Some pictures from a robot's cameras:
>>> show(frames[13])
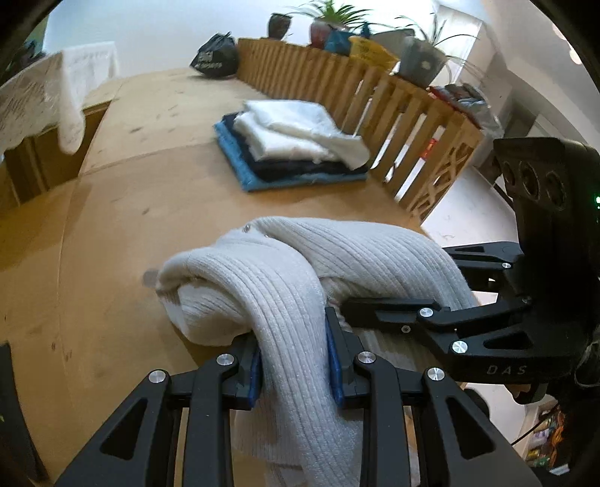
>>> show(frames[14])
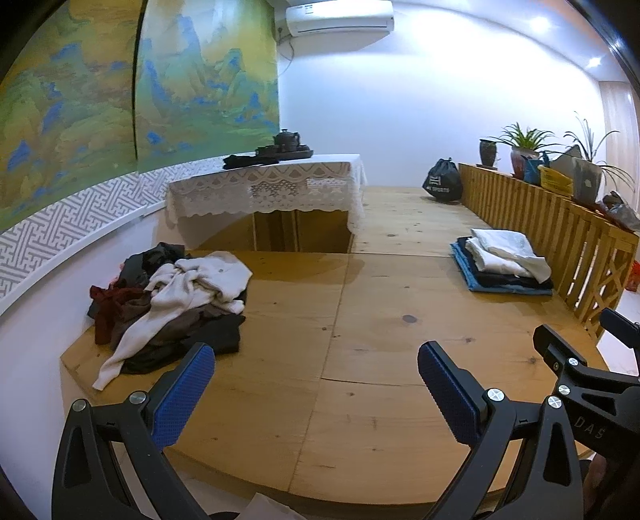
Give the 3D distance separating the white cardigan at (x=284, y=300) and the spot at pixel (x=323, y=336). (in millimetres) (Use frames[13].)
The actual distance between the white cardigan at (x=284, y=300) and the spot at pixel (x=323, y=336) is close to 24 mm.
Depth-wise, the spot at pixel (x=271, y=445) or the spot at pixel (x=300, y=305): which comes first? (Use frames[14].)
In the comparison between the spot at pixel (x=271, y=445) and the spot at pixel (x=300, y=305), the closer to the camera is the spot at pixel (x=271, y=445).
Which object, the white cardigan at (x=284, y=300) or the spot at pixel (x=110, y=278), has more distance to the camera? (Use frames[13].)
Of the white cardigan at (x=284, y=300) and the spot at pixel (x=110, y=278), the one sitting further away is the spot at pixel (x=110, y=278).
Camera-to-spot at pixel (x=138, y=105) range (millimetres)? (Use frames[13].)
Along the camera's viewing axis, the spot at pixel (x=138, y=105) is 556 mm out.
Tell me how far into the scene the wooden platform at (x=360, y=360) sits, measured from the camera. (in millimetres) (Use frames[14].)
The distance between the lens and the wooden platform at (x=360, y=360) is 412 mm.
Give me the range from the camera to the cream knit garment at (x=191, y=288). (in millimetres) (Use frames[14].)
From where the picture was taken, the cream knit garment at (x=191, y=288) is about 506 mm away.
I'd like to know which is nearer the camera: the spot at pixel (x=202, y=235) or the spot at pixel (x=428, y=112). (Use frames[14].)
Of the spot at pixel (x=202, y=235) and the spot at pixel (x=428, y=112), nearest the camera position is the spot at pixel (x=202, y=235).
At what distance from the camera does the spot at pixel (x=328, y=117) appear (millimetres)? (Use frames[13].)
The spot at pixel (x=328, y=117) sits 479 mm from the camera.
